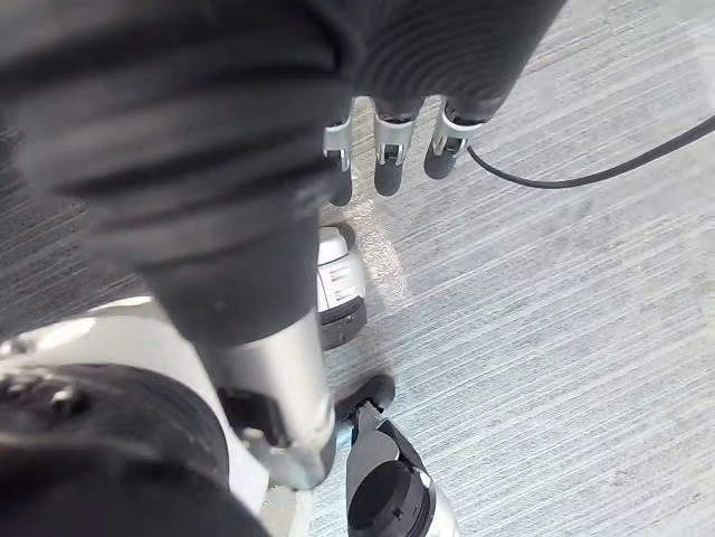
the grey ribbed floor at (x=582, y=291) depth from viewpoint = 0.642 meters
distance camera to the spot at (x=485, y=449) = 0.672 meters
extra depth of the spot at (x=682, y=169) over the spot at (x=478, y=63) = 0.548 meters
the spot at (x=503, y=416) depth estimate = 0.665 meters
